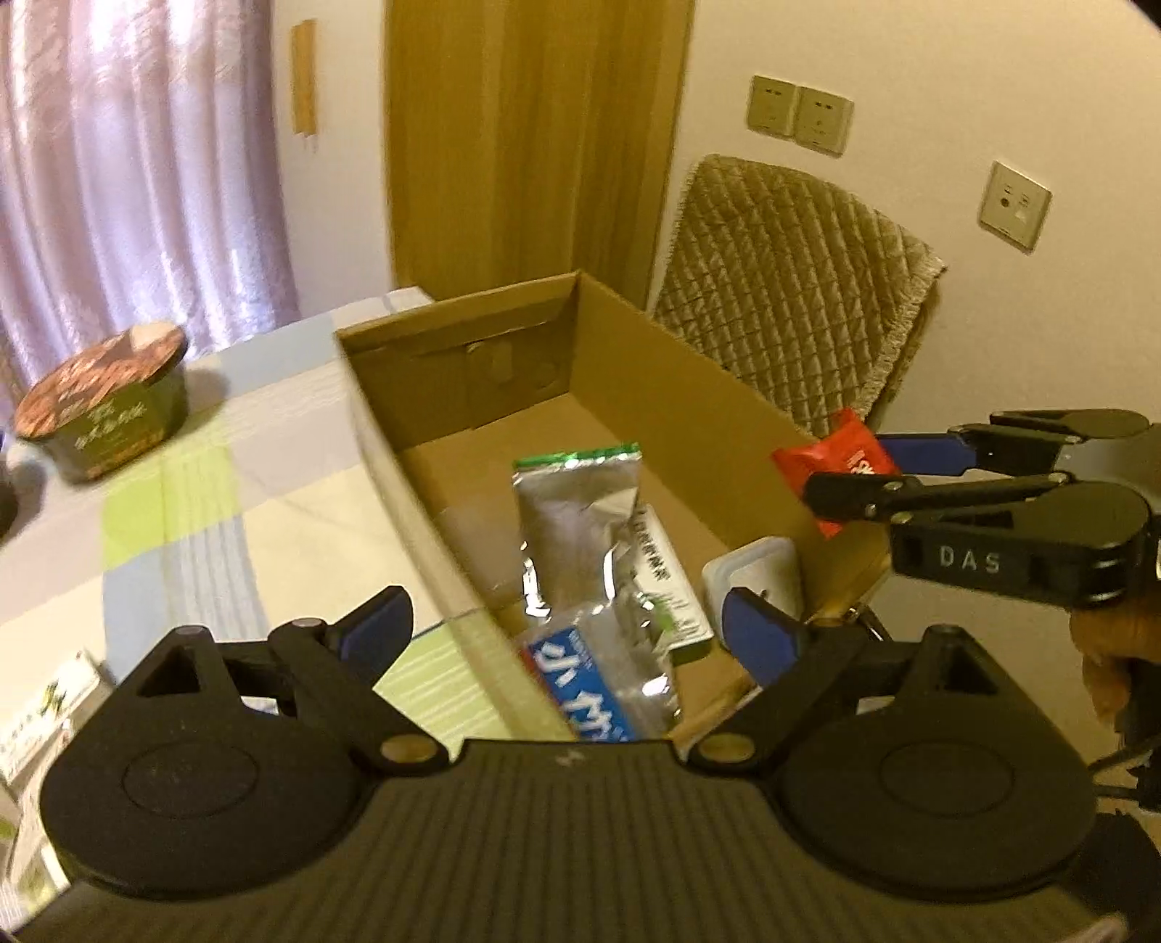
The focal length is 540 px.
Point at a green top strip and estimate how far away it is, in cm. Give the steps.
Position in the image: (626, 450)
Endpoints: (514, 465), (639, 448)
Size in the image = sqrt((639 - 514)^2 + (465 - 448)^2) = 126 px
True size ≈ 8.2 cm
Distance = focal length * true size / size in the image = 540 * 8.2 / 126 = 35.1 cm
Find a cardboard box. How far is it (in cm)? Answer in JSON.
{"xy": [481, 381], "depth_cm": 44.6}
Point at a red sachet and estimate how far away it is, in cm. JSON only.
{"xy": [852, 450], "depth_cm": 21.4}
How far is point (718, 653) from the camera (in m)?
0.33
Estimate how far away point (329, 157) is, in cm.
71.3
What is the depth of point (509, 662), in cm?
19.5
